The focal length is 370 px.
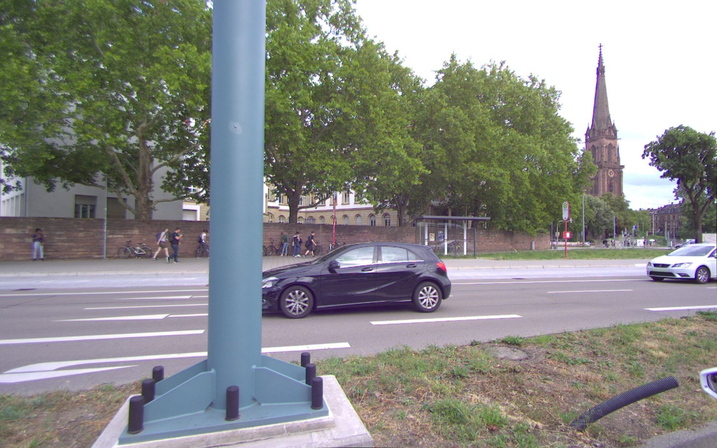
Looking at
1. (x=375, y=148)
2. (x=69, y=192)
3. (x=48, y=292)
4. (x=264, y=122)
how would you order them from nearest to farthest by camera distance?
(x=264, y=122) → (x=48, y=292) → (x=375, y=148) → (x=69, y=192)

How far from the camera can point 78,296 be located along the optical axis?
969cm

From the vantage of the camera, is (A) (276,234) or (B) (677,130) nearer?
(A) (276,234)

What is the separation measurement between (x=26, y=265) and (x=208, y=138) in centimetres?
1930

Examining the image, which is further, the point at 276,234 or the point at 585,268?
the point at 276,234

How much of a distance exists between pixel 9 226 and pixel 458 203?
40.9 meters

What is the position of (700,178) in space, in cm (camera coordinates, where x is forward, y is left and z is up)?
(3260, -3007, 409)

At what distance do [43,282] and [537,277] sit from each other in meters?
18.3

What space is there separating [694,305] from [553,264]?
12.7m

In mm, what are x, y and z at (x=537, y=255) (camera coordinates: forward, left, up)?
(23480, -11285, -1738)

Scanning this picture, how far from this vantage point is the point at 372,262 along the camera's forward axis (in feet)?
24.1

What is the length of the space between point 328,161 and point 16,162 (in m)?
14.9

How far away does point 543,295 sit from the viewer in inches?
372

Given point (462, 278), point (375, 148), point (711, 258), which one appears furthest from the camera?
point (375, 148)

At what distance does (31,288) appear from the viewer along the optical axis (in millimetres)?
11390

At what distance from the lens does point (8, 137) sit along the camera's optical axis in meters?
13.3

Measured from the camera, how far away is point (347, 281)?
739 cm

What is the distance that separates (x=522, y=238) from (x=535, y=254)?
84.1 ft

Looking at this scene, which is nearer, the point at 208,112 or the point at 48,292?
the point at 208,112

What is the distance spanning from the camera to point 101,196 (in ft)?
94.2

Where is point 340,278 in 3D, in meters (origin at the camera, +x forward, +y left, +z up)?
(7.23, 0.41, -0.98)

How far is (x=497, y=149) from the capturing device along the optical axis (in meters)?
31.0

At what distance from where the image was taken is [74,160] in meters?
20.5
